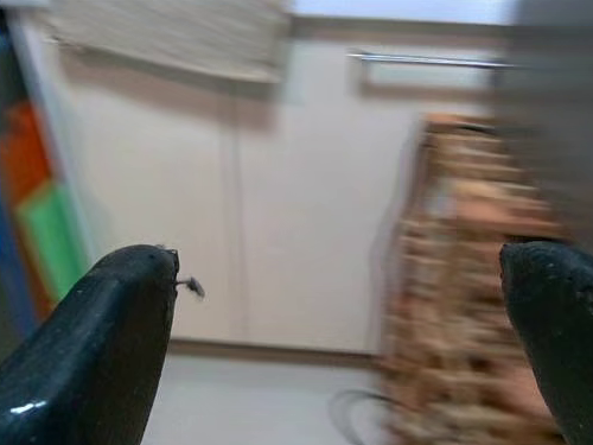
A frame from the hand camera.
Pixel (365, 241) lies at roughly 83 centimeters from the camera.
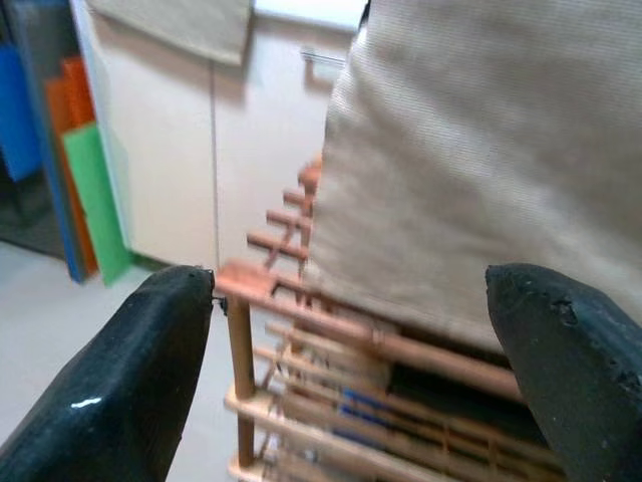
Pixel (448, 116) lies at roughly 19 centimeters from the camera.
